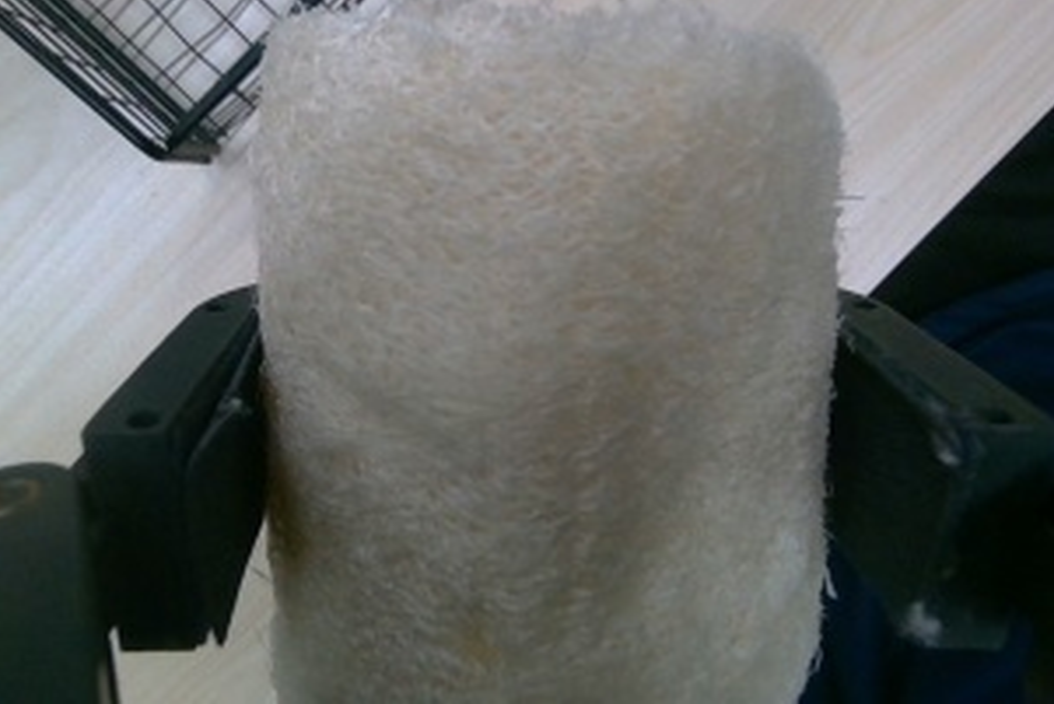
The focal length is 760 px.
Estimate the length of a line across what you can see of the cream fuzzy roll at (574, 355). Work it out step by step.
Actual span ≈ 5.8 cm
Opposite edges: (267, 355), (831, 355)
Span in pixels = 831 - 267 = 564 px
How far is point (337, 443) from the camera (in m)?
0.074
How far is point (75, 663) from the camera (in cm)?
4.8
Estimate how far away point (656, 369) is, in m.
0.070
